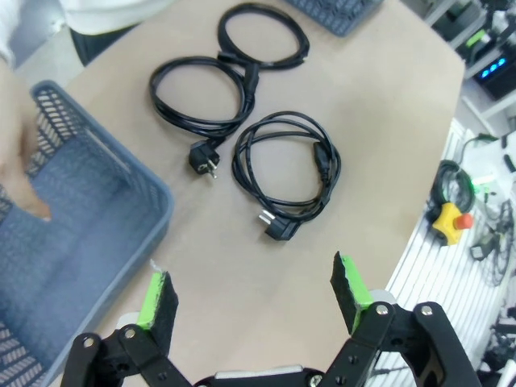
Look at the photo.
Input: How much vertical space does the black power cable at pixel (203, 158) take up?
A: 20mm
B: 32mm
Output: B: 32mm
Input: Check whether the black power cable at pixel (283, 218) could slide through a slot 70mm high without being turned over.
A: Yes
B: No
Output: A: Yes
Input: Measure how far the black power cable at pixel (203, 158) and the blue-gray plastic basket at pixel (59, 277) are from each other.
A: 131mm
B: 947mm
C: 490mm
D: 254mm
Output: D: 254mm
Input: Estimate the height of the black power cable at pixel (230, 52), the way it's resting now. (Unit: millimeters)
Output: 19mm
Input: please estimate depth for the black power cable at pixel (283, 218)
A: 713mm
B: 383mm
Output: B: 383mm
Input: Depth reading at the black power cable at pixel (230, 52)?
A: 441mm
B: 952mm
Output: A: 441mm
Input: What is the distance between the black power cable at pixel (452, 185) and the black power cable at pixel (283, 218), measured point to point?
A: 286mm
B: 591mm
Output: B: 591mm
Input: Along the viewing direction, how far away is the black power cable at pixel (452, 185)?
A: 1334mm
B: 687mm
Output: B: 687mm
